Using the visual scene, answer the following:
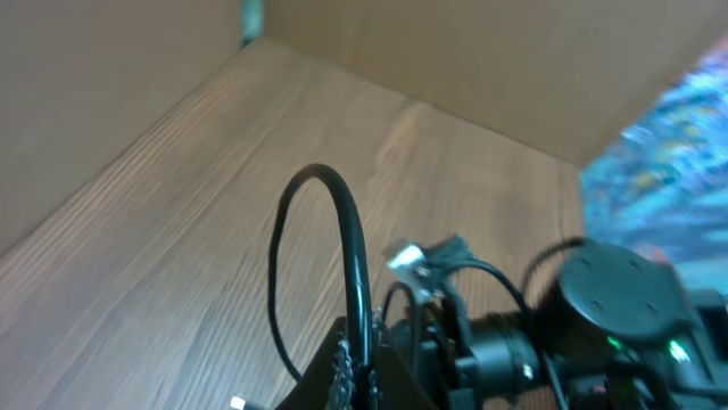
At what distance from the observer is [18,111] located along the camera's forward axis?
41.1 centimetres

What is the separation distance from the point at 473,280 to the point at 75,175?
2.006 ft

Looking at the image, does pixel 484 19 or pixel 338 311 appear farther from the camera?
pixel 484 19

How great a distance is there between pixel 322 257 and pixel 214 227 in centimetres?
16.7

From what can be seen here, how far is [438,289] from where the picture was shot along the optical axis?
0.26m

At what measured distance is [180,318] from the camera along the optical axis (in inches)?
18.19

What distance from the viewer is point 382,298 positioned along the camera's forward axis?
0.54 m

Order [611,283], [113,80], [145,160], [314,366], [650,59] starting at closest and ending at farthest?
[314,366] < [611,283] < [113,80] < [145,160] < [650,59]

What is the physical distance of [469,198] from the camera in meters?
0.70

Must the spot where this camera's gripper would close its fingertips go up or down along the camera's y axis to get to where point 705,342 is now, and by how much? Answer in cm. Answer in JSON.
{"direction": "down", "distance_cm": 5.6}

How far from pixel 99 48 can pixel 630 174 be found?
102.6 centimetres

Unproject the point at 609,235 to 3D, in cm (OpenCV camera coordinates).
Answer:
(64.7, 7.9, 97.4)

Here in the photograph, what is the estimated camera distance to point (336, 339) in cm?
7.9

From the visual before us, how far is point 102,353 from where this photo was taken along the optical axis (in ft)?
1.38

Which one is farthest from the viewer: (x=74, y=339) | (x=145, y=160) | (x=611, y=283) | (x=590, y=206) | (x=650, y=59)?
(x=590, y=206)

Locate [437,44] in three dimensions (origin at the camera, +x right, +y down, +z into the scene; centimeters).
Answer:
(14.5, -32.5, 74.7)

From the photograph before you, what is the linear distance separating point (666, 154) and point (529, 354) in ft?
2.50

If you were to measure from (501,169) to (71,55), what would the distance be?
2.396ft

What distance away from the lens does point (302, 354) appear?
47.0cm

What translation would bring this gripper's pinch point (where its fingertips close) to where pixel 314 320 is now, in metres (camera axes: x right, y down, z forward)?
(-0.068, 0.122, 0.405)

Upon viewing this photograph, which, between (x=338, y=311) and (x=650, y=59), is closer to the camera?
(x=338, y=311)

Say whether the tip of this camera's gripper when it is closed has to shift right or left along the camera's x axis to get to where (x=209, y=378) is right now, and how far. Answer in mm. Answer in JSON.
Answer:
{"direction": "left", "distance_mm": 182}

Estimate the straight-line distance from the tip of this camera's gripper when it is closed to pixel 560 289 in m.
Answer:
0.17

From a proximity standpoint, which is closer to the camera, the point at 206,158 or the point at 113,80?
the point at 113,80

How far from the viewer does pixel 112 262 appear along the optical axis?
48.3 cm

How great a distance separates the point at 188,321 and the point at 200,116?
1.250 ft

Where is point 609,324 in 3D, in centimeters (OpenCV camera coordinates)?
(13.5, 6.6, 20.3)
